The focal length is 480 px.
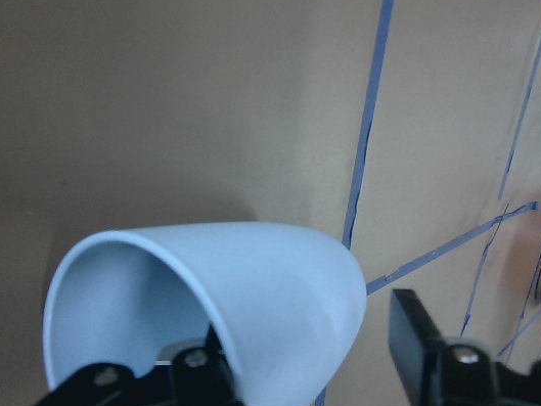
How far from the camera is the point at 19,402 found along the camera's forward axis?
169 mm

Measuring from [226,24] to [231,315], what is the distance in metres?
0.110

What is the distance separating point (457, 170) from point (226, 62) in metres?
0.244

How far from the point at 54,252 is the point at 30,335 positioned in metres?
0.030

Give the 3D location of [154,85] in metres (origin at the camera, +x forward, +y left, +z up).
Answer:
(0.165, 0.040, 0.040)

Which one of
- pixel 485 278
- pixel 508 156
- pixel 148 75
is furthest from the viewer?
pixel 485 278

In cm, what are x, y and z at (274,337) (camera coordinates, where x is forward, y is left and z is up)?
(13.1, -0.1, -3.7)

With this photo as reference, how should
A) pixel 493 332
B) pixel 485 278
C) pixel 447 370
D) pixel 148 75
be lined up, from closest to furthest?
pixel 447 370 < pixel 148 75 < pixel 485 278 < pixel 493 332

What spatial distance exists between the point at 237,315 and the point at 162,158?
0.251 feet

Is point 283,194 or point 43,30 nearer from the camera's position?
point 43,30

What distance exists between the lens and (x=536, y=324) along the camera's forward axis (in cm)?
78.6

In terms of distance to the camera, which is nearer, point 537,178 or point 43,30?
point 43,30

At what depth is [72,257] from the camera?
0.150 m

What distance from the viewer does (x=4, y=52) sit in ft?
0.430

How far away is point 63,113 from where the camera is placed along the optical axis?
0.147 meters

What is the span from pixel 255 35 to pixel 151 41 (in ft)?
0.149

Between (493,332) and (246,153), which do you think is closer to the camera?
(246,153)

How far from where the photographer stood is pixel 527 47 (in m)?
0.384

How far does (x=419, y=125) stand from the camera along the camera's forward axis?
30.0 centimetres

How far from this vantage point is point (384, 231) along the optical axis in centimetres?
31.1

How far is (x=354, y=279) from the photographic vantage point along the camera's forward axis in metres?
0.187

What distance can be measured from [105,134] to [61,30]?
0.034 m

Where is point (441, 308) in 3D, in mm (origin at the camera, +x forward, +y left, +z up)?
(434, -156, -96)
